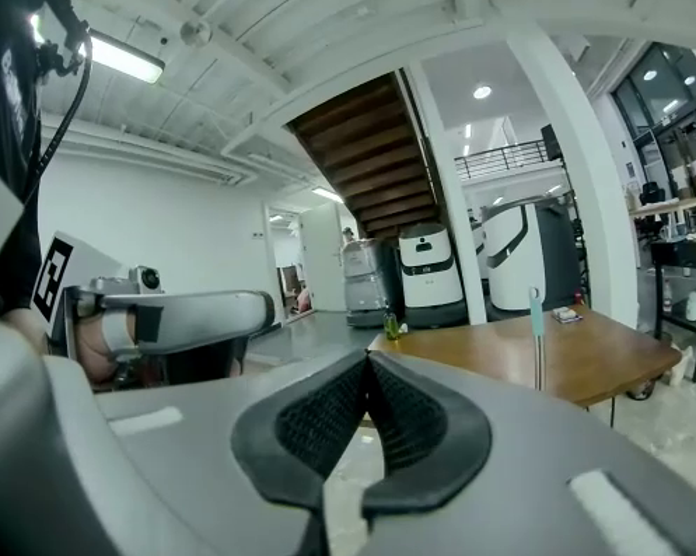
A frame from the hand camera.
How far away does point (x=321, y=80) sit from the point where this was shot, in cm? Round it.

126 centimeters

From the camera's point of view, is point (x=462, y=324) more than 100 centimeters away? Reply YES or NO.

YES

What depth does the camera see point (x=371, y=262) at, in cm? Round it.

245 centimeters

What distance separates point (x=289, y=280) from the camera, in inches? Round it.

208 inches

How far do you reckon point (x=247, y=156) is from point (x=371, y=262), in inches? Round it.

78 inches

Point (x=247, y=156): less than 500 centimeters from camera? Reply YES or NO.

YES

